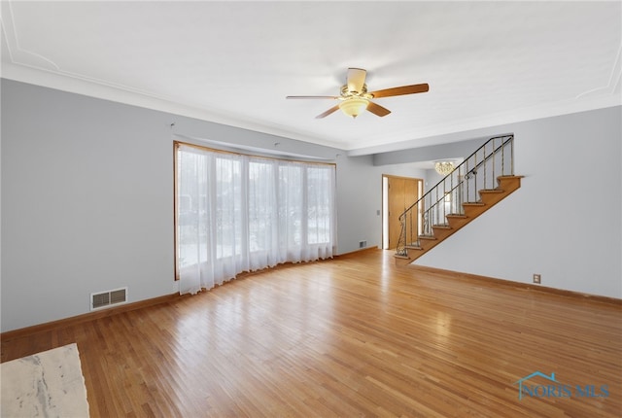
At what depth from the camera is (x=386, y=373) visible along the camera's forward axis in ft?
7.13

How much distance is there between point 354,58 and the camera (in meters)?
2.61

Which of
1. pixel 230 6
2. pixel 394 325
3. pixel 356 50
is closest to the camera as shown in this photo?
pixel 230 6

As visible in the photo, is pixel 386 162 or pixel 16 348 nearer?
pixel 16 348

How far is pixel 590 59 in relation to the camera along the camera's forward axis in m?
2.72

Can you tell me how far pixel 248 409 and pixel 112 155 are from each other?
3.28m

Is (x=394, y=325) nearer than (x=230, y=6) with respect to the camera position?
No

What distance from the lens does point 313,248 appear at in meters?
6.23

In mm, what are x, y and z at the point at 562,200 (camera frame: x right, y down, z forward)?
(3733, -123, 3984)

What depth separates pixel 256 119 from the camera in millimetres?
4574

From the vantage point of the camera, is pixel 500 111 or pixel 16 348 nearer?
pixel 16 348

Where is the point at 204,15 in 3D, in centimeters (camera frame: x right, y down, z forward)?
(-81, -147, 203)

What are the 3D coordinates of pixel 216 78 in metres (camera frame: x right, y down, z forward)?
(-1.09, -1.50, 3.07)

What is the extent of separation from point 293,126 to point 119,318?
3.94m

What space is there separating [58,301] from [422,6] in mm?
4528

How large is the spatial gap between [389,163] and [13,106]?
6750mm

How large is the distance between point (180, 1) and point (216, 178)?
2.90 meters

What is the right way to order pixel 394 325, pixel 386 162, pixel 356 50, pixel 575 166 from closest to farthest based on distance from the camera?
1. pixel 356 50
2. pixel 394 325
3. pixel 575 166
4. pixel 386 162

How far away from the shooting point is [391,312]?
339 centimetres

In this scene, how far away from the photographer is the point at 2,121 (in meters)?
2.70

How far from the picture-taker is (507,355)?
2426 mm

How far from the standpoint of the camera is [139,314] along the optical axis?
337 centimetres

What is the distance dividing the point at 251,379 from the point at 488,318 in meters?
2.81
